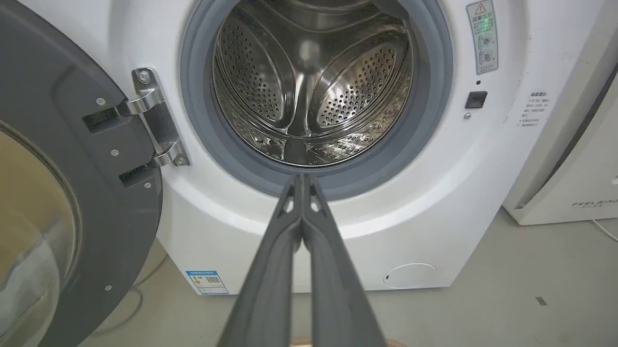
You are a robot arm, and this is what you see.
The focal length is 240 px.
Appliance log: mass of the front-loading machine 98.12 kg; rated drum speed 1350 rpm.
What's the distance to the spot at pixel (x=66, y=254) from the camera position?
It's 9.6 in away.
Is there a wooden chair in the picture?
No, there is no wooden chair in the picture.
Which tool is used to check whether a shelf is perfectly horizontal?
A spirit level
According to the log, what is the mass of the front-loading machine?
The log gives its mass as 98.12 kg.
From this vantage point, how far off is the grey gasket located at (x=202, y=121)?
Looks like 12.6 in.
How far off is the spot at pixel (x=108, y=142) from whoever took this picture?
Its depth is about 10.1 in.
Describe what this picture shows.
A dark two-fingered gripper points towards a white front-loading washing machine with its round door open, showing an empty-looking metal drum.
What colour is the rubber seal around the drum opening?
The rubber seal is grey.
